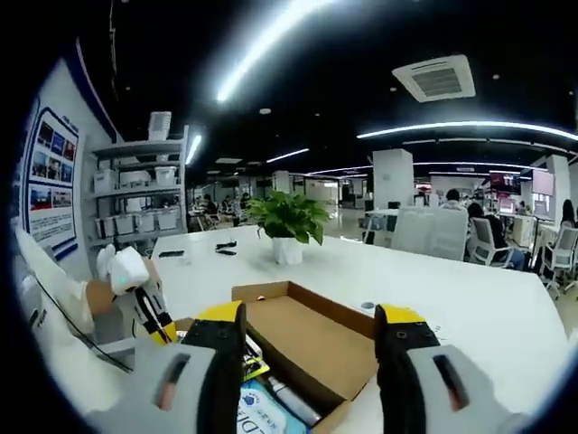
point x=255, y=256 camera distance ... 96.0 centimetres
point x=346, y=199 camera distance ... 550.8 centimetres
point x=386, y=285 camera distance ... 59.3 centimetres
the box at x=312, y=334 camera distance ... 28.4 centimetres
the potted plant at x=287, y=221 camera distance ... 77.5 centimetres
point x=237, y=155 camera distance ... 513.2 centimetres
